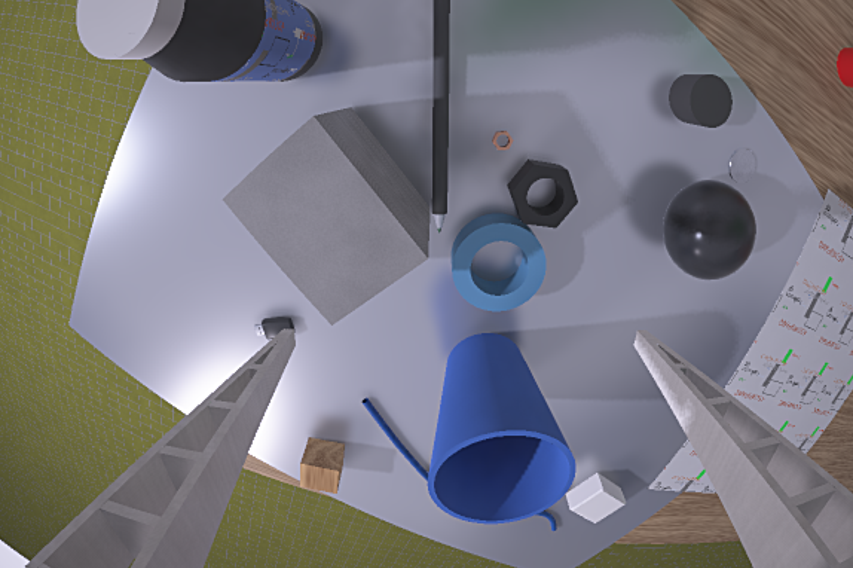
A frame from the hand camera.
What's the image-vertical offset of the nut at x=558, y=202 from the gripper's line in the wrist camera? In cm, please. up 1.3
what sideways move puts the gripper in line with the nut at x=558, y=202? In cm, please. right 5.6
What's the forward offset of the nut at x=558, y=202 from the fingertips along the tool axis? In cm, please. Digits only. 12.1
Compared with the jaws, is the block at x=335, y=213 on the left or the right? left
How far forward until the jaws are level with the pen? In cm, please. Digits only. 12.1
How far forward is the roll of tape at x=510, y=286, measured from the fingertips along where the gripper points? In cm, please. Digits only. 12.1
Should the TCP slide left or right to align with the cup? right
